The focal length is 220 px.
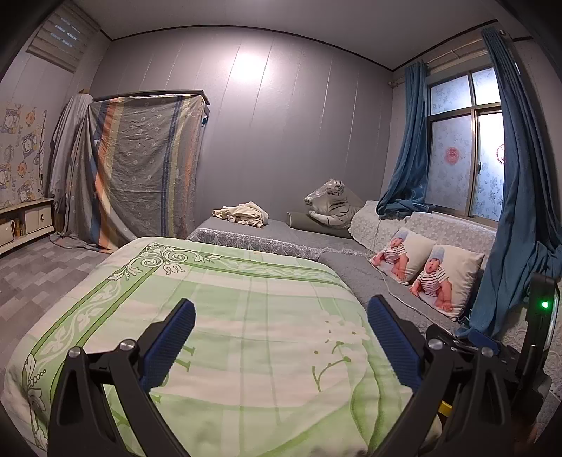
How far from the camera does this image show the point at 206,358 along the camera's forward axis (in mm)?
278

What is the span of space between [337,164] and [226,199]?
1374mm

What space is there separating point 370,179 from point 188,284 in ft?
8.603

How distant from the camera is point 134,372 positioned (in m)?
0.051

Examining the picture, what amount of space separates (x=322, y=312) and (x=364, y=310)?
0.134 meters

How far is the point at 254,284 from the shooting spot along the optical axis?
0.560 m

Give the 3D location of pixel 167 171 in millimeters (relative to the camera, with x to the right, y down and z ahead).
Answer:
(-1050, -621, 1724)

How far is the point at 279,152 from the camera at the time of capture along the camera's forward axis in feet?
7.616

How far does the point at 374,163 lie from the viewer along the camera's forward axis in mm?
2499

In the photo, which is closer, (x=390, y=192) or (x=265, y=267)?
(x=265, y=267)

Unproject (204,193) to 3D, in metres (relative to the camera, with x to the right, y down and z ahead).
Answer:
(-0.875, -0.516, 2.319)

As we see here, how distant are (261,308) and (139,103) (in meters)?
2.281

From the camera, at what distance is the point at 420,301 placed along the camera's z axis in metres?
0.951

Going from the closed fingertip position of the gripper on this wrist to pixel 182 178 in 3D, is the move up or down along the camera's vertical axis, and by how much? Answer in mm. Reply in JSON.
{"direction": "up", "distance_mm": 593}

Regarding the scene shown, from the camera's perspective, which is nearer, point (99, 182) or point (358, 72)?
point (99, 182)

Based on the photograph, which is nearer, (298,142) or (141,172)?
(141,172)

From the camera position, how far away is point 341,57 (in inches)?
81.88

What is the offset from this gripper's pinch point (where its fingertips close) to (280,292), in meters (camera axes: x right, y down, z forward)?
(-0.002, 0.102, 0.411)

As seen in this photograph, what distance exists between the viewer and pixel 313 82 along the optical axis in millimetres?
2148

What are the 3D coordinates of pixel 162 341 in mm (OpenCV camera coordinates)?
(-51, 43, 75)

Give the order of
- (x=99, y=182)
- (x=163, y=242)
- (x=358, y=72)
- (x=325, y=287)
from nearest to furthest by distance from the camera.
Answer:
1. (x=325, y=287)
2. (x=163, y=242)
3. (x=99, y=182)
4. (x=358, y=72)

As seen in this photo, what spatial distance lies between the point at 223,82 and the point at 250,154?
1.021m

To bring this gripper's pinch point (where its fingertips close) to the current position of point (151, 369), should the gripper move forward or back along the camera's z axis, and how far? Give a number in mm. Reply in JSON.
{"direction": "back", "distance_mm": 70}

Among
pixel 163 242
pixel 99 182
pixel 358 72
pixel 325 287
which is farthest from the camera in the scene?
pixel 358 72

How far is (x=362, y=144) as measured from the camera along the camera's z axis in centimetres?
241.9

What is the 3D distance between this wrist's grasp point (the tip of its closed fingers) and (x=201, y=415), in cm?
20.0

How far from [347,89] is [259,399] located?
3.052 metres
